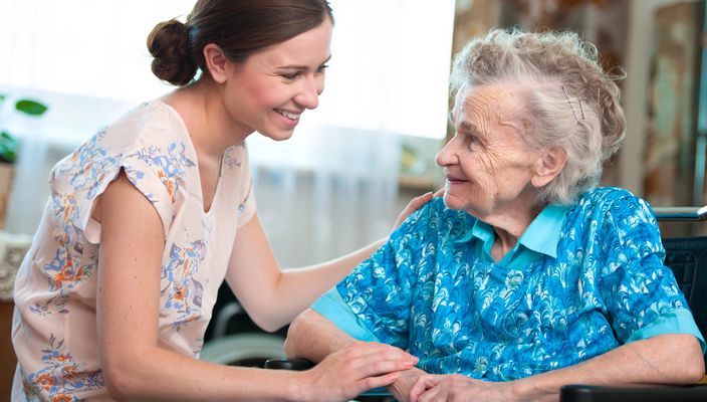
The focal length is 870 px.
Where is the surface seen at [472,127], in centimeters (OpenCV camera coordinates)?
(22, -14, 160)

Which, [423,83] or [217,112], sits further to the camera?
[423,83]

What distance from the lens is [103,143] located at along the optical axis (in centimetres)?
159

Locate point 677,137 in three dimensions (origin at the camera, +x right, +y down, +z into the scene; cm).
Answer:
(147, -29, 392)

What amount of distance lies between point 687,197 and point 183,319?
292cm

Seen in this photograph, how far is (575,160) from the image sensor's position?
1.59 metres

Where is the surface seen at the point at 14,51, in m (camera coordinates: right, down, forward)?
(-1.25, -0.55, 3.20)

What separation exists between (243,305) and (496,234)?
0.67 meters

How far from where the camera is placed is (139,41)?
336 cm

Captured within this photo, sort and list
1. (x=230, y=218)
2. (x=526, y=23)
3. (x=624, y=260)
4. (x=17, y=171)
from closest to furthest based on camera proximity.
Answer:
(x=624, y=260), (x=230, y=218), (x=17, y=171), (x=526, y=23)

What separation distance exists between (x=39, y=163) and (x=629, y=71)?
2642 millimetres

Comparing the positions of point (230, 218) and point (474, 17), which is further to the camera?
point (474, 17)

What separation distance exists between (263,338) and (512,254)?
1.86m

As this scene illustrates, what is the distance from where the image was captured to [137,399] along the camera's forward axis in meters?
1.47

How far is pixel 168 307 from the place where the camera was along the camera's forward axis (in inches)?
63.6

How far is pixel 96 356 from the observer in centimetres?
161

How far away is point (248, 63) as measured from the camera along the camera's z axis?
1604mm

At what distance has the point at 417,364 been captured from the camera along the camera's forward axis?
167cm

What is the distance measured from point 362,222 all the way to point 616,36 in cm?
148

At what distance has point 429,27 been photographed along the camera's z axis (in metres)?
3.74

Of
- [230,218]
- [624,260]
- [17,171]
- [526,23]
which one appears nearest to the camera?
[624,260]

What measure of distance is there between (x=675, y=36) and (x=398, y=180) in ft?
4.71

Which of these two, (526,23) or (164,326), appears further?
(526,23)
